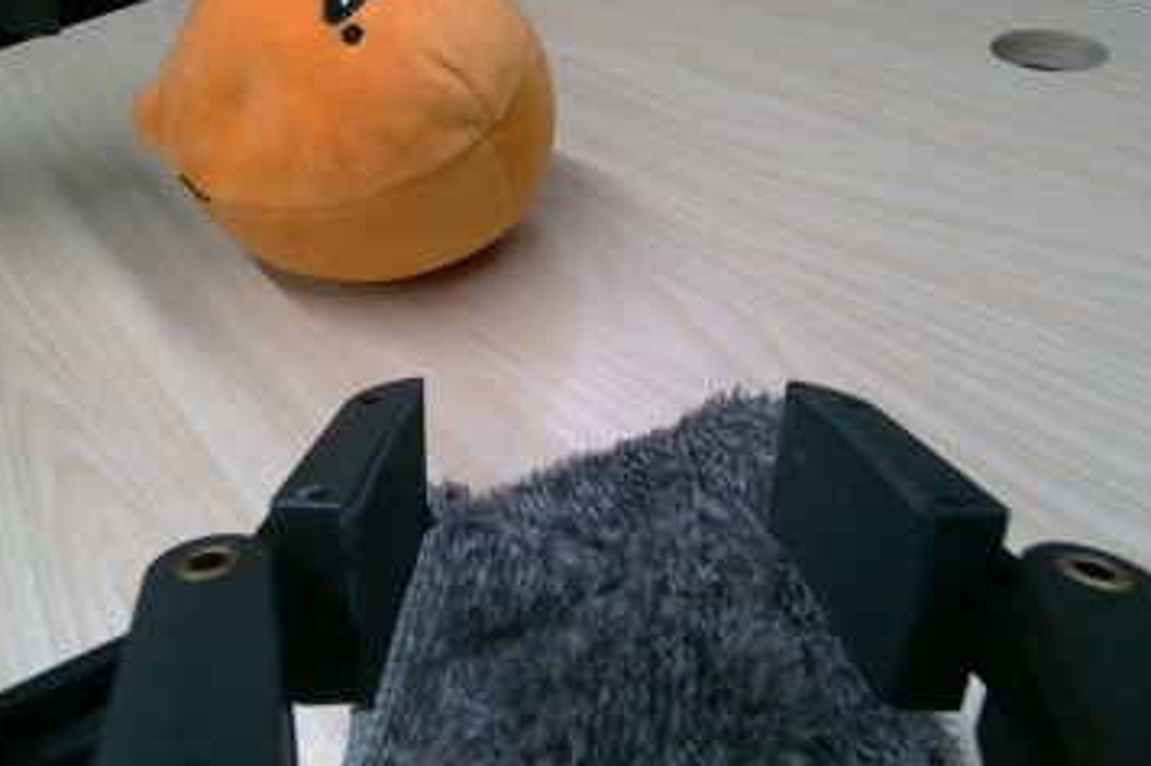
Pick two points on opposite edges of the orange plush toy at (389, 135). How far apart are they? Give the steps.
Physical span ≈ 14.9 cm
Edge pixels: (140, 135), (551, 135)
Apparent span = 551 - 140 = 411 px
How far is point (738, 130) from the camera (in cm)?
31.8
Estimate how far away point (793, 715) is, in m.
0.110
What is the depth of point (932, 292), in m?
0.234
